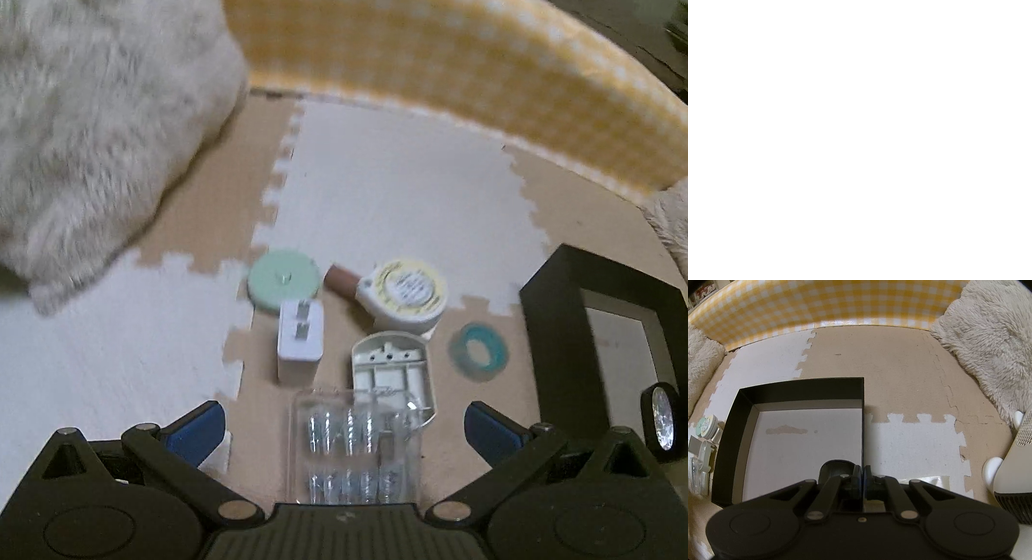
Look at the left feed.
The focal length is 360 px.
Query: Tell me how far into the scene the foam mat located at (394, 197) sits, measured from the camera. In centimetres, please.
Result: 34.0
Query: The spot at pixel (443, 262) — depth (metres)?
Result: 0.302
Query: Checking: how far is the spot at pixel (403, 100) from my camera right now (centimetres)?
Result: 44.2
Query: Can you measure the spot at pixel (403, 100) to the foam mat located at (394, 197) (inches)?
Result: 7.7
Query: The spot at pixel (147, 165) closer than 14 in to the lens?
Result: yes
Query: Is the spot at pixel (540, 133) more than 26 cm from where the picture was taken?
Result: yes
